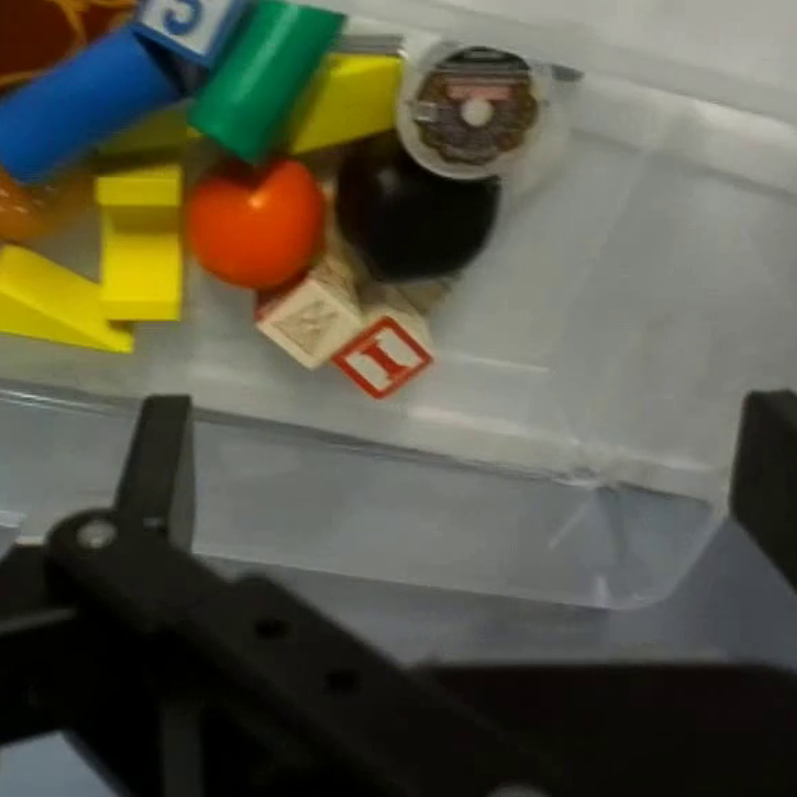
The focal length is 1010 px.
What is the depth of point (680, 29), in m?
0.379
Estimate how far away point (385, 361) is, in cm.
39.2
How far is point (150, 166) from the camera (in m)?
0.368
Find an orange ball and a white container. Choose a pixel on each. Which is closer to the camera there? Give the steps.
Orange ball: at (253, 213), depth ≈ 35.8 cm
White container: at (746, 217), depth ≈ 42.2 cm
Depths: 35.8 < 42.2
Closer: orange ball
